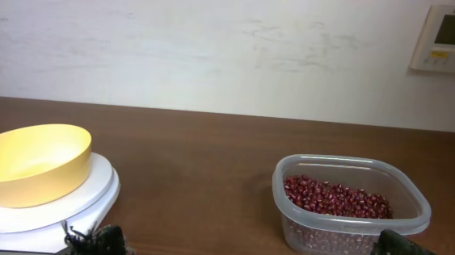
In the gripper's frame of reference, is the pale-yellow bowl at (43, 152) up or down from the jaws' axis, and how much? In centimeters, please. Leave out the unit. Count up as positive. -7.5
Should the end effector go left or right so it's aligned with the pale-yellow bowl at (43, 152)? left
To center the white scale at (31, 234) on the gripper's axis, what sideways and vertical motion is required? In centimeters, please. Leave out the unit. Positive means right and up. (-22.5, -12.1)
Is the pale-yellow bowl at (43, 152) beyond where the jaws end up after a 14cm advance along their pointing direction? Yes
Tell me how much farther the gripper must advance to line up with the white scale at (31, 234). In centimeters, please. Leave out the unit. 12.8
